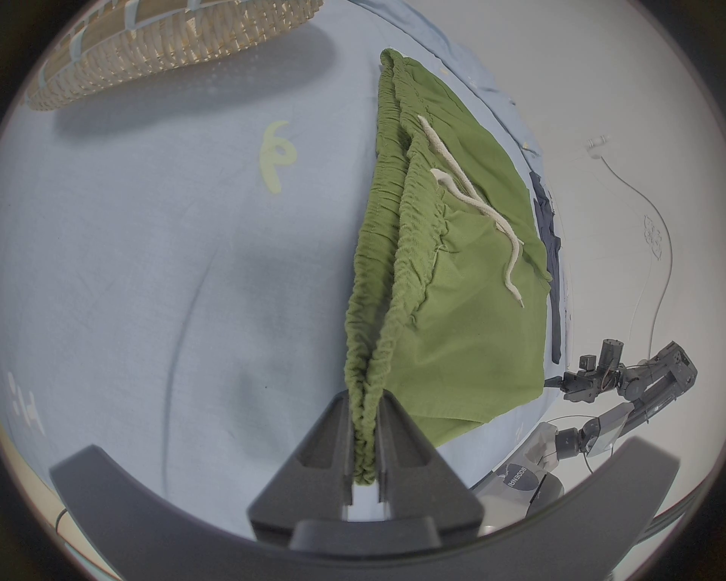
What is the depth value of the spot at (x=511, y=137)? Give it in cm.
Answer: 50.0
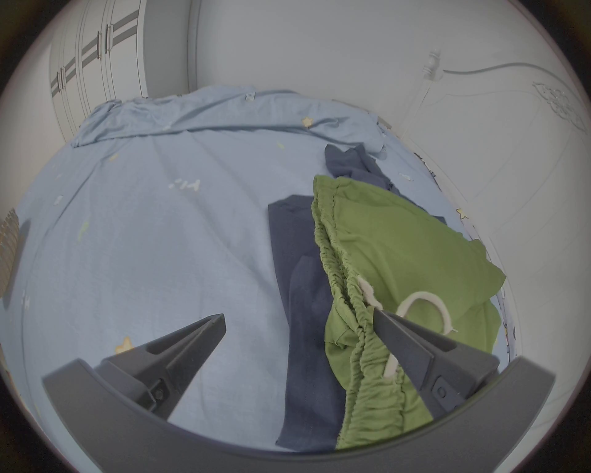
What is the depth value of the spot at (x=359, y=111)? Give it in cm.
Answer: 46.8
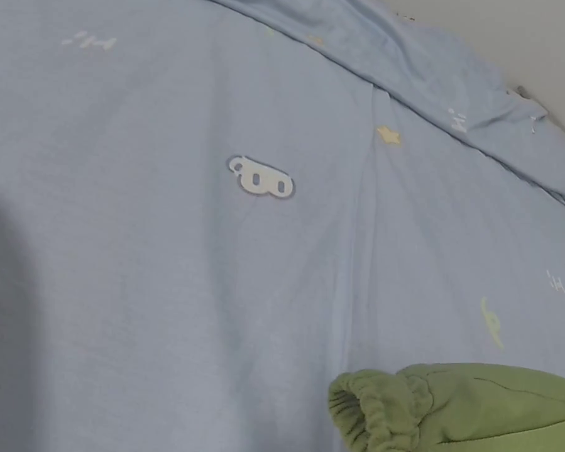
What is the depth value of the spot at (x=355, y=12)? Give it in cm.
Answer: 46.1
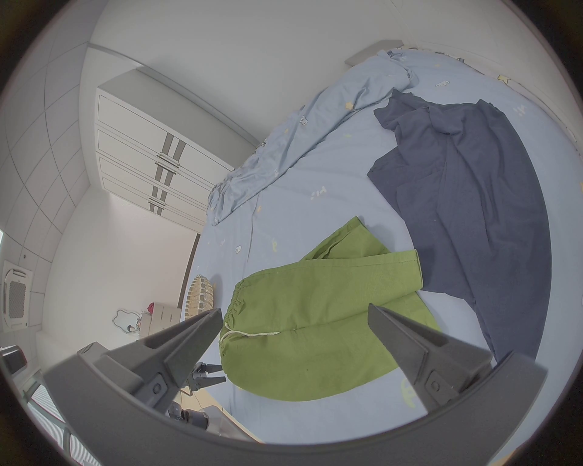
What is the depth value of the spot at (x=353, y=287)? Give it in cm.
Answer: 23.4
